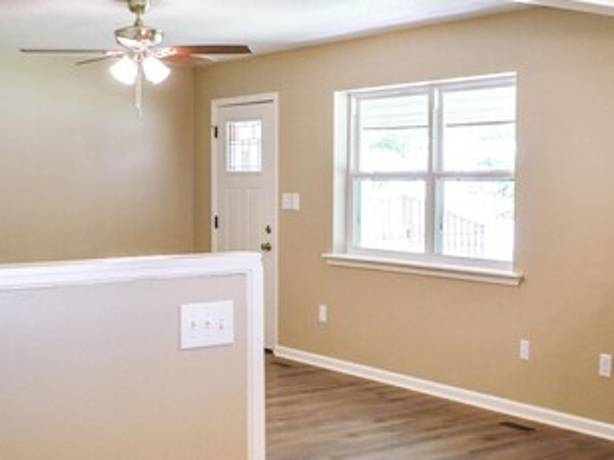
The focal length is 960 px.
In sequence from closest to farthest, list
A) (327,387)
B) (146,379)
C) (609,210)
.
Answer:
1. (146,379)
2. (609,210)
3. (327,387)

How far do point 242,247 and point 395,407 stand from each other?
2.63m

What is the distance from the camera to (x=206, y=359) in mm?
2664

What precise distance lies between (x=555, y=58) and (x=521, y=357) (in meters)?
1.71

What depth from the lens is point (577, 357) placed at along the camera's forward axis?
520 cm

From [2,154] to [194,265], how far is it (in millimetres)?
5377

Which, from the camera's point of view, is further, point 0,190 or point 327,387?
point 0,190

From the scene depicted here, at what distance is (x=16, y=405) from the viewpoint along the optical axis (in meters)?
2.36

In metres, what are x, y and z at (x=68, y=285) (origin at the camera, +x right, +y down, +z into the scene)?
(-0.59, 0.14, 2.42)

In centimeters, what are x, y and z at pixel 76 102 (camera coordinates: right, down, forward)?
(-185, -102, 783)

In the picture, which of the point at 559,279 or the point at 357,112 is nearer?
the point at 559,279

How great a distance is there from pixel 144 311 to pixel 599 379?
328cm

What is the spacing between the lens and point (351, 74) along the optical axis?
21.8ft

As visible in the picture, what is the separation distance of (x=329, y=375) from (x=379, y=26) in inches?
93.9

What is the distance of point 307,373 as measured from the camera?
6.70 metres

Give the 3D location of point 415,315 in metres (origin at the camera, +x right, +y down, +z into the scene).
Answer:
(0.70, 0.56, 6.15)

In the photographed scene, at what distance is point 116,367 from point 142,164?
5843 millimetres

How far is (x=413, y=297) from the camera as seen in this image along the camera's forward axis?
6.17 meters

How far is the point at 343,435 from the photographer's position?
16.7 ft

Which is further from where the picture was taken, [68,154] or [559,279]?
[68,154]

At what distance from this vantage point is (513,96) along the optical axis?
563 centimetres

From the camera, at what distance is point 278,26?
618cm

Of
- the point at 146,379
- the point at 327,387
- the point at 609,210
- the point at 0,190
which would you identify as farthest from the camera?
the point at 0,190
